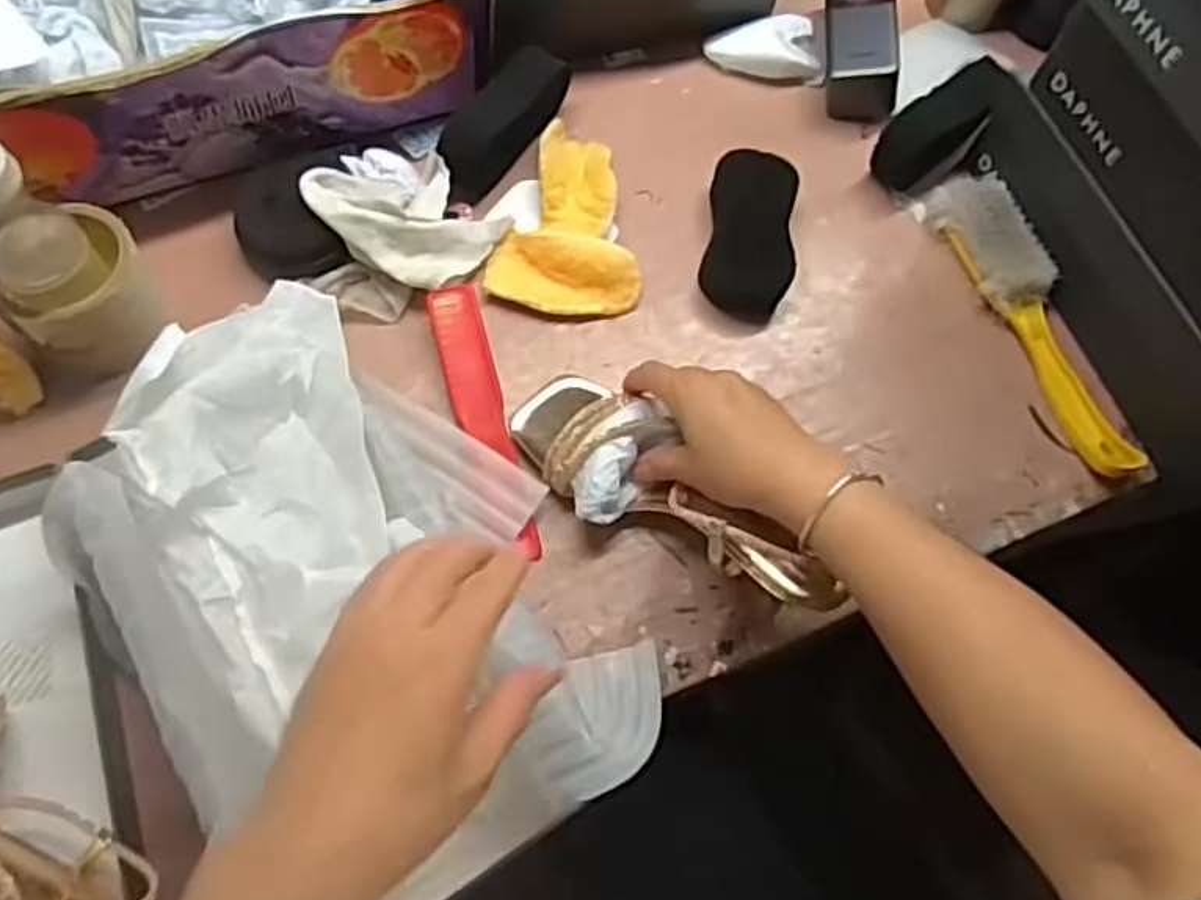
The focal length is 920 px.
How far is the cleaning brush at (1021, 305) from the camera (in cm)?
64.2
